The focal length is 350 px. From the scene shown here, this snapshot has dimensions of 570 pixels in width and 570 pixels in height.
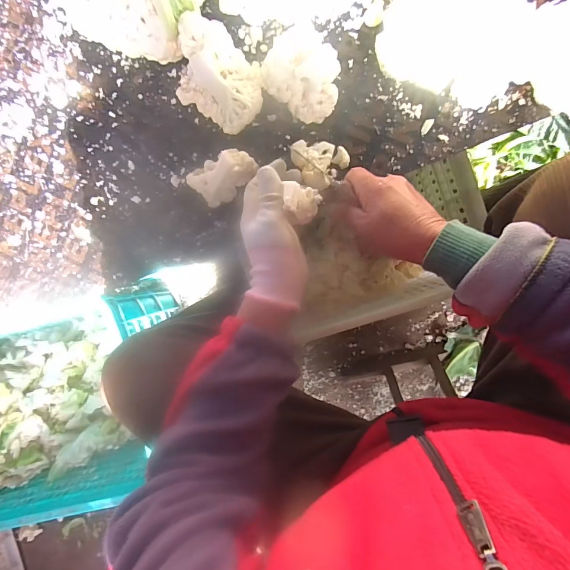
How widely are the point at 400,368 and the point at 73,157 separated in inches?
28.77

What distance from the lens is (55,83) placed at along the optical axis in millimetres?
456

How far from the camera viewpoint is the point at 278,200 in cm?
33.2

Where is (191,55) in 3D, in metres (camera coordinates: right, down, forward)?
(-0.098, -0.239, 0.362)

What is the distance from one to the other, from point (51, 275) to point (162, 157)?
0.741ft

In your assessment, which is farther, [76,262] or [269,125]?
[76,262]

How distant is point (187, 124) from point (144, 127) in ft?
0.193

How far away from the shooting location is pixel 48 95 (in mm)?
458

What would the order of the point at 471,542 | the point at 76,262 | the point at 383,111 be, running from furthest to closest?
1. the point at 76,262
2. the point at 383,111
3. the point at 471,542

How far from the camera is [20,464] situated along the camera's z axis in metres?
0.738

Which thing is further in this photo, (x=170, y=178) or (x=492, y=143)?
(x=492, y=143)

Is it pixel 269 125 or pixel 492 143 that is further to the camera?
pixel 492 143

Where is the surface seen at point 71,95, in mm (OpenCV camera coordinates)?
(-281, -250, 456)

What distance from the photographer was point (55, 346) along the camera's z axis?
794 millimetres

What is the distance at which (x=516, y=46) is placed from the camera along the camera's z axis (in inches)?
25.47

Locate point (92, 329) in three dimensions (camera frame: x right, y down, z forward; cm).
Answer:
(-44.4, 10.3, 79.7)

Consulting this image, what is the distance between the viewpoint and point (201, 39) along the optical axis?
1.200 feet

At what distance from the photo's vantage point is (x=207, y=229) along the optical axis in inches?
17.65

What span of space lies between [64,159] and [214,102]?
22.6 centimetres

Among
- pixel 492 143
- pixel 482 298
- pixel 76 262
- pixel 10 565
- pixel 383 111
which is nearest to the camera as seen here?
pixel 482 298

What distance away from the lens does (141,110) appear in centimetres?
44.4

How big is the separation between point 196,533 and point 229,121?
15.81 inches

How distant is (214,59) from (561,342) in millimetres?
413
